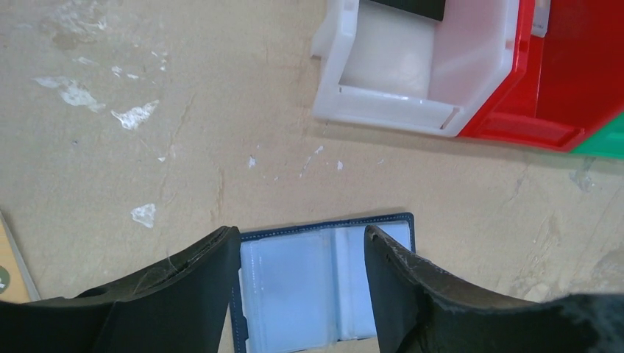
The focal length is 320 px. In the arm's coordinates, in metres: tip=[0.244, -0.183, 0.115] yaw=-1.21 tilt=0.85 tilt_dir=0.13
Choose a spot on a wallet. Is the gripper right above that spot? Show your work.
Wallet: pixel (299, 301)
Going straight down, the gripper lands at: (272, 210)
Gap right in the picture: about 0.021 m
Gap up in the picture: about -0.074 m
Picture right, in the arm's axes = (cos(yaw), sin(yaw)) = (cos(-1.21), sin(-1.21)) = (0.353, -0.936)
Picture up, in the arm's axes = (-sin(yaw), cos(yaw)) = (0.936, 0.353)
Move = gap right * picture right + gap up * picture up = 0.021 * (0.353, -0.936) + (-0.074) * (0.936, 0.353) = (-0.062, -0.046) m
Goal = tip + move = (0.244, -0.183) + (-0.062, -0.046) = (0.182, -0.229) m
Length of the move = sqrt((-0.062)^2 + (-0.046)^2) = 0.077 m
Lined up (within 0.02 m)? 0.077 >= 0.02, so no
